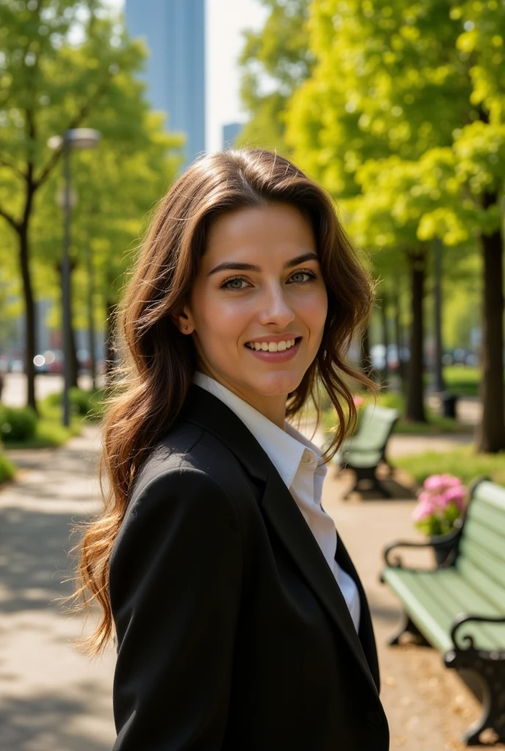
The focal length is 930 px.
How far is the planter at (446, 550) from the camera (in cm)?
680.5
